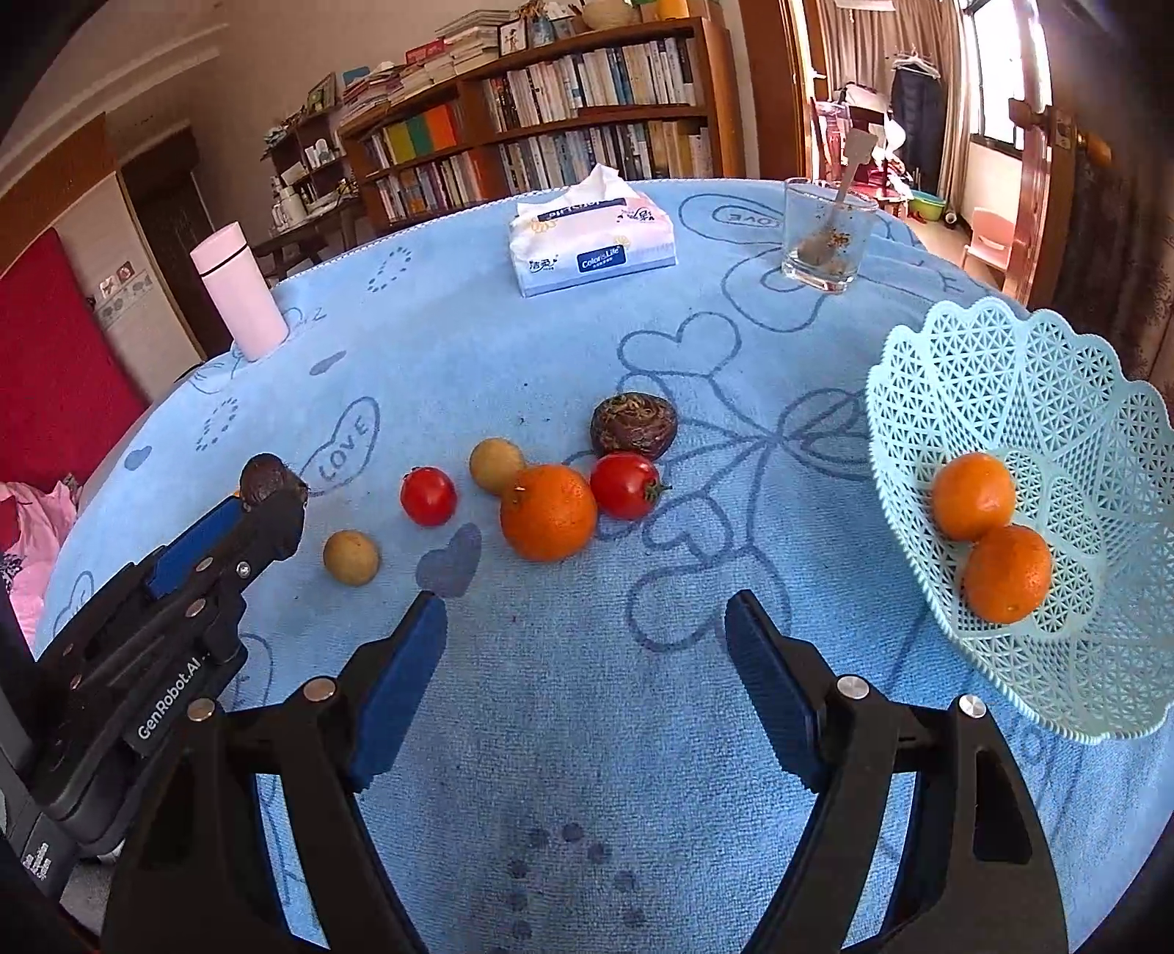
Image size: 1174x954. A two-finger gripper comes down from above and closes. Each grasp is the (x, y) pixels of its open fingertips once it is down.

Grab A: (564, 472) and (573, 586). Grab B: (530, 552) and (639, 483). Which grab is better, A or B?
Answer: A

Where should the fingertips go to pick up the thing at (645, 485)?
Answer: [[554, 459], [593, 597]]

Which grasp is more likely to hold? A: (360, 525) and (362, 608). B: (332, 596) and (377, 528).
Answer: B

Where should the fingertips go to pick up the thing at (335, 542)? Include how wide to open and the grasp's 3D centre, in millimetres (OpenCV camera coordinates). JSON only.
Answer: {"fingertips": [[328, 602], [390, 528]], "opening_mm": 47, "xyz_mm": [-104, 39, 190]}

